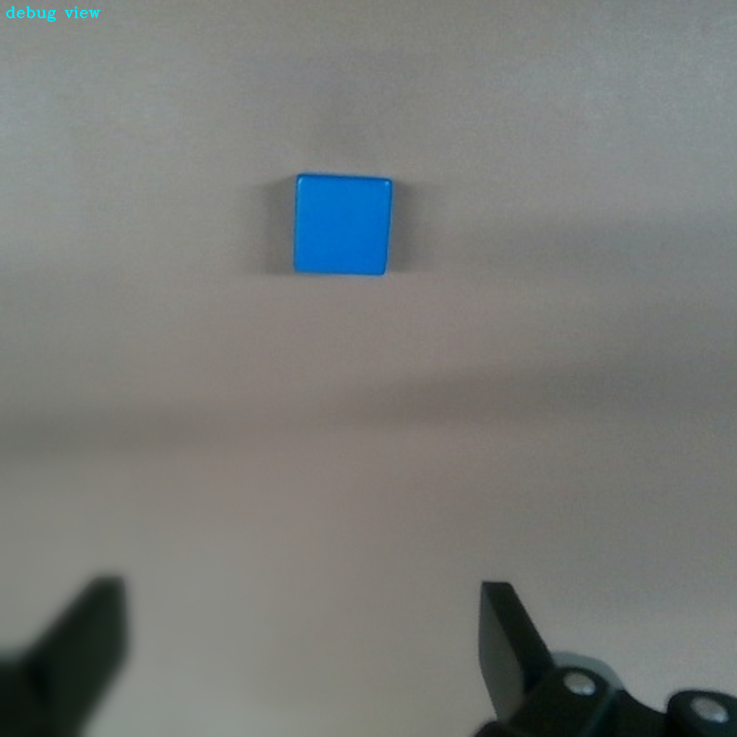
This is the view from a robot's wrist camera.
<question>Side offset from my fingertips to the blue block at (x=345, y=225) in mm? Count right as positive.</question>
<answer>11</answer>
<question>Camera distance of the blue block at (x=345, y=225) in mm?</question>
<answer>312</answer>
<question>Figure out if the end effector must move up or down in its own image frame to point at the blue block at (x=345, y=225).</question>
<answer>up</answer>
